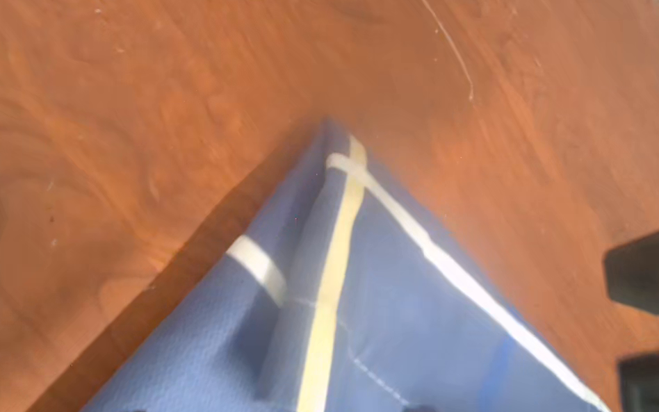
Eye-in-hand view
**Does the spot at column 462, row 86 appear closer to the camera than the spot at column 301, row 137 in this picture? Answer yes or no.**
no

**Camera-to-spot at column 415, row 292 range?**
20.9 cm

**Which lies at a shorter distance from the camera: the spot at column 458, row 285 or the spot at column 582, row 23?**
the spot at column 458, row 285

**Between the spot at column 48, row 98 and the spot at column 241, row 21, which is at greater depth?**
the spot at column 241, row 21

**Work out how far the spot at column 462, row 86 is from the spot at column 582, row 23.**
14.7 cm

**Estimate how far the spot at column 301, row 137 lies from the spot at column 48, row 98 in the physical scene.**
10.0 cm

